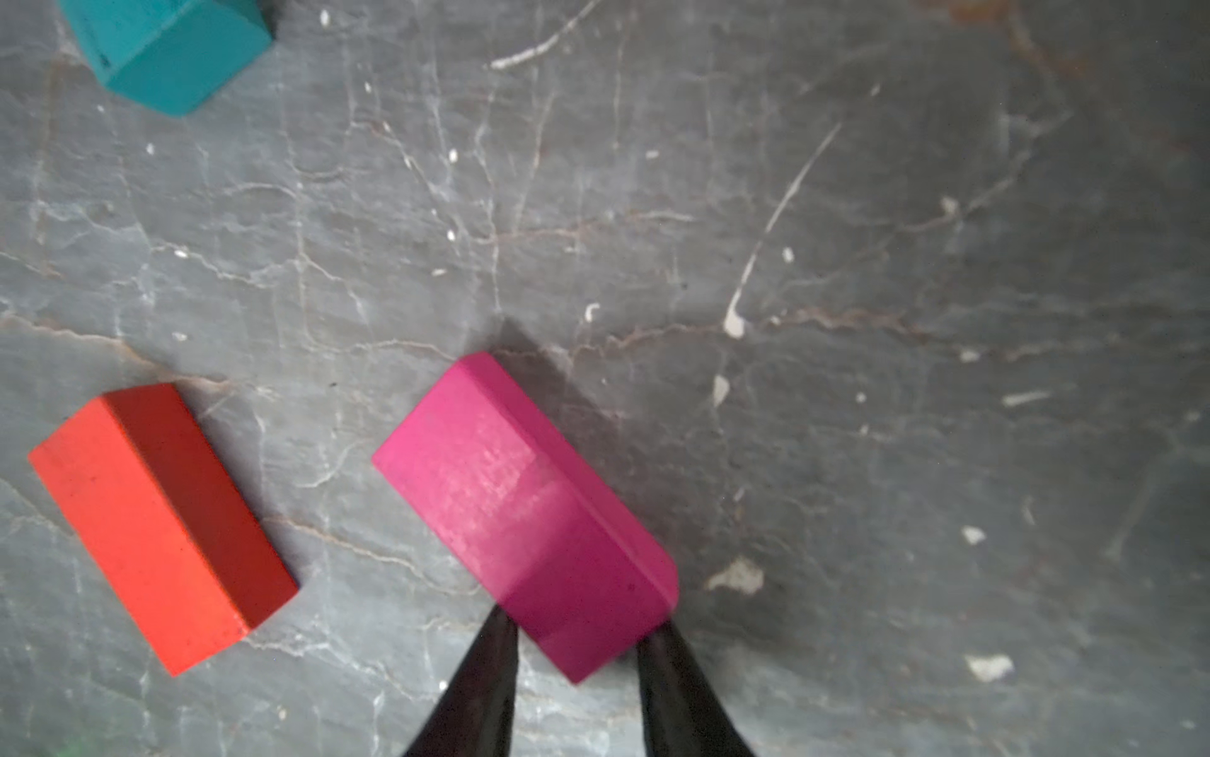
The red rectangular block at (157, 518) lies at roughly 9.6 cm from the camera.
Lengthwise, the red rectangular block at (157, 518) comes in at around 6.0 cm.
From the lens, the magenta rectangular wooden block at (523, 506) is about 8.1 cm away.
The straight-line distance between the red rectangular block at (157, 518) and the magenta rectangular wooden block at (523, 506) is 8.7 cm.
